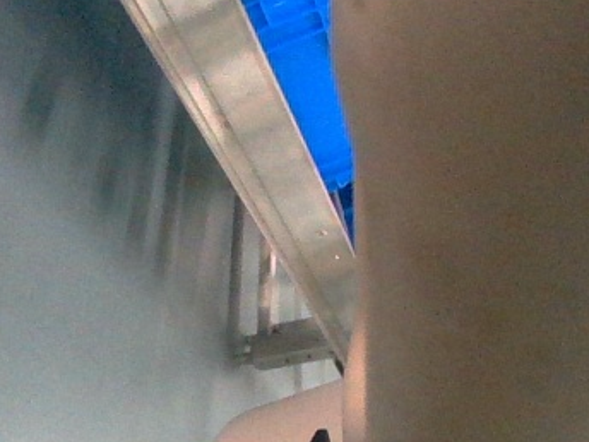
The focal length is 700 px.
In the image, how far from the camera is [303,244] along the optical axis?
86.8cm

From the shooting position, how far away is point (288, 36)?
0.735m

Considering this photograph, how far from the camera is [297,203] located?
81.6 cm

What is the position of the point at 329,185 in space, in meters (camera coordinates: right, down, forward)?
(0.045, -0.043, 0.888)

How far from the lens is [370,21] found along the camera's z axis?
0.049m

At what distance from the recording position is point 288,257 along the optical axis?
2.847 ft

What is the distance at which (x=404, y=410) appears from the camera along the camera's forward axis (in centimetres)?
5.8

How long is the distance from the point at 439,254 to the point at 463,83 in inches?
0.48

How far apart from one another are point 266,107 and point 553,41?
27.21 inches

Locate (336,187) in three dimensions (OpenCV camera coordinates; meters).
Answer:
(0.054, -0.041, 0.898)

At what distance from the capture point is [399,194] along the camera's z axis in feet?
0.167

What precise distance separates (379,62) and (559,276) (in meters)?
0.019

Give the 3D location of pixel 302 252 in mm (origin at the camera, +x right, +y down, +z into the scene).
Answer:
(10, 41, 878)

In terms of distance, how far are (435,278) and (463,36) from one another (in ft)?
0.056

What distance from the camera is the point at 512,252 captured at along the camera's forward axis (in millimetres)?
47

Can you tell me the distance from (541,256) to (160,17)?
2.049 feet

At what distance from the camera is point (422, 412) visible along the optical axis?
57 mm
